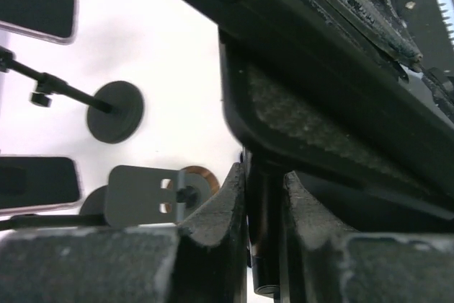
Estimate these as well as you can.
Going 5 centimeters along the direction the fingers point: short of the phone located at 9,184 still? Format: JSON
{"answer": true}
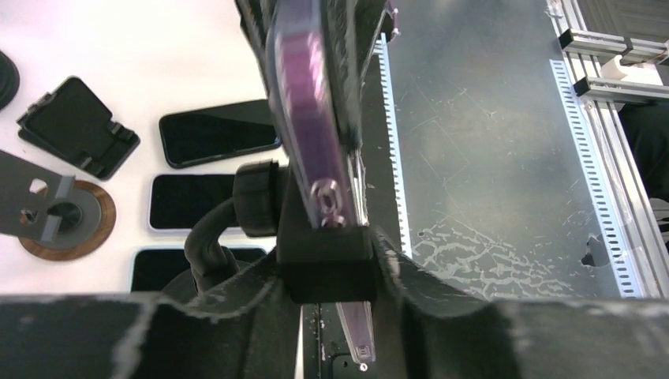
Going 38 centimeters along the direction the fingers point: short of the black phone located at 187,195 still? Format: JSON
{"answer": false}
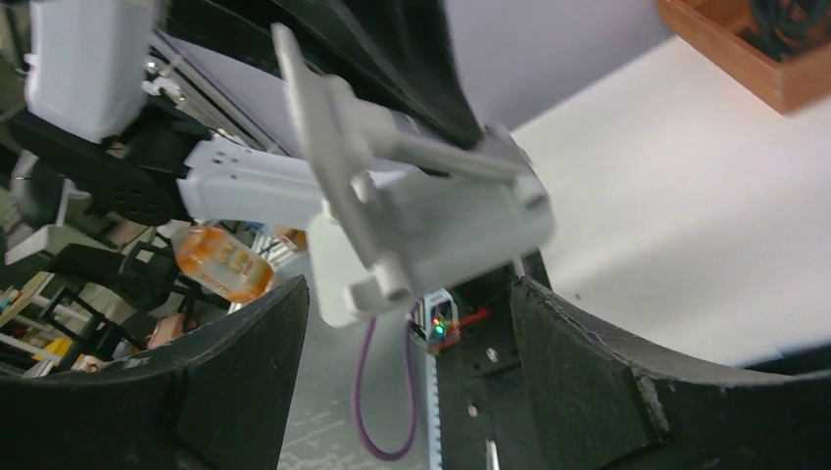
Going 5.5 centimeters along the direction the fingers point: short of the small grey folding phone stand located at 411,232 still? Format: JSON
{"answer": false}
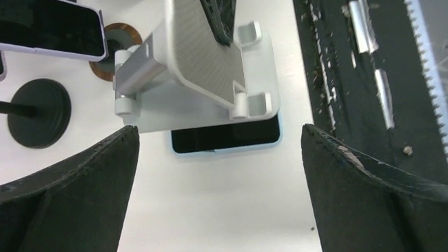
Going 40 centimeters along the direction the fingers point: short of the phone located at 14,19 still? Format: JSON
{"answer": false}
